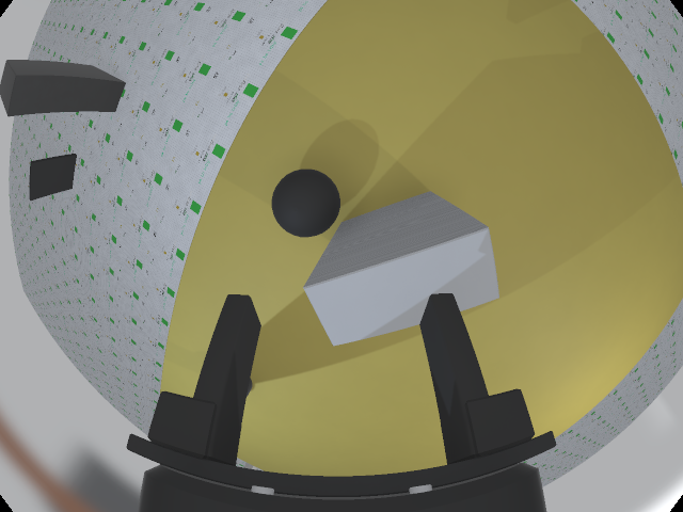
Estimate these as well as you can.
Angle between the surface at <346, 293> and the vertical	90 degrees
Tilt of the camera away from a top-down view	22 degrees
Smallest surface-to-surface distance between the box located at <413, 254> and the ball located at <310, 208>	0.007 m
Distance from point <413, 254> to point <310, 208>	0.118 m
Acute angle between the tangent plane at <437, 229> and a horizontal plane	90 degrees
